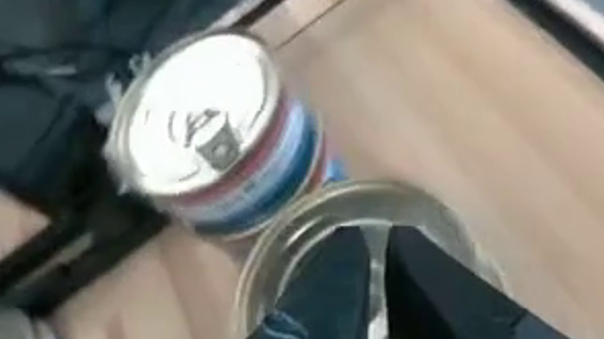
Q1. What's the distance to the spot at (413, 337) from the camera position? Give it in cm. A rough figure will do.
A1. 9 cm

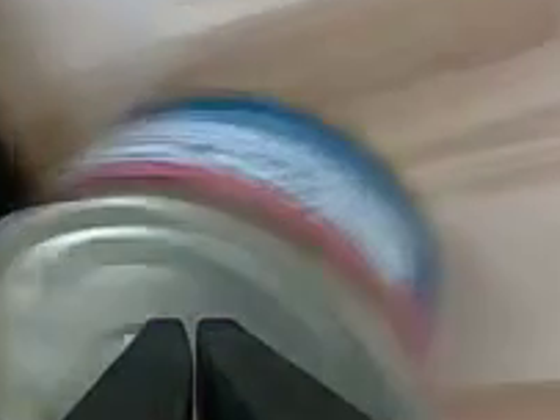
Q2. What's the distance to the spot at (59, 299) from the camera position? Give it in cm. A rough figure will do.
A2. 16 cm

